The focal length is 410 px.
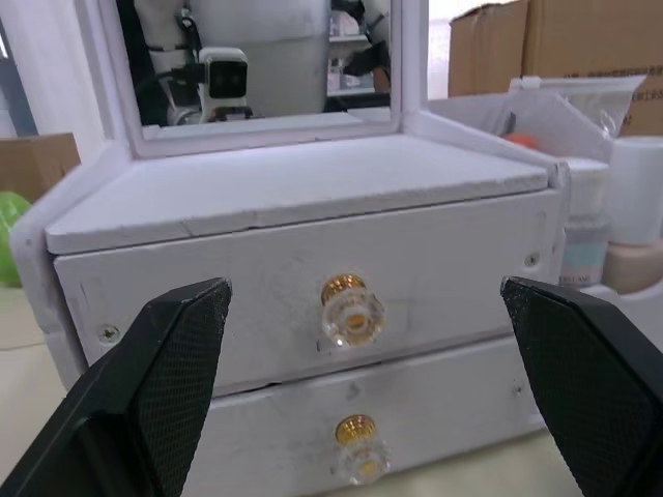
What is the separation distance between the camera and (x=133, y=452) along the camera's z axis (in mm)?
58

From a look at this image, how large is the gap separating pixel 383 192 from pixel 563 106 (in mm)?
207

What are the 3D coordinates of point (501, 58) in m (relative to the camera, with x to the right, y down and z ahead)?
(0.223, -0.237, 0.513)

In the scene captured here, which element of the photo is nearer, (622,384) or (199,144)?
(622,384)

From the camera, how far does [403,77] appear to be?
23.6 centimetres

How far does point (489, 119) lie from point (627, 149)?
5.66 inches

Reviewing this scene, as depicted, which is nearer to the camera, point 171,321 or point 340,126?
point 171,321

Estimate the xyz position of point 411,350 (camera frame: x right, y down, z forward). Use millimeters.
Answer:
(30, 37, 145)

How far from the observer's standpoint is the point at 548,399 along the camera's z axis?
3.20 inches

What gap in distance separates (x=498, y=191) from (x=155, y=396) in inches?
4.60

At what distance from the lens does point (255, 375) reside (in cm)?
13.3

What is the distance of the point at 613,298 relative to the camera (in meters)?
0.173

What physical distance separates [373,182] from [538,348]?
0.072 meters

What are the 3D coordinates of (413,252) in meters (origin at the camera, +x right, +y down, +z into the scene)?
(0.028, 0.002, 0.132)

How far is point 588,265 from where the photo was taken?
178 millimetres

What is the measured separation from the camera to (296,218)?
0.121 meters

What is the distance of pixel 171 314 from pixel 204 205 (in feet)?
0.177

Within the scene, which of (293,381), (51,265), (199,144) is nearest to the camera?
(51,265)

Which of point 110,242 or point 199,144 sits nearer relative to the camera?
point 110,242

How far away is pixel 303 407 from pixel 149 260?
0.072 metres

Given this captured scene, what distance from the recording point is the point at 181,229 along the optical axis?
114 mm

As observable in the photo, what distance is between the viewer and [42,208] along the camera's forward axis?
11.8cm

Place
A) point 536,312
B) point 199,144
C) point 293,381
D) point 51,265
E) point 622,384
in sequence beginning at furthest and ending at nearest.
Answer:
point 199,144
point 293,381
point 51,265
point 536,312
point 622,384
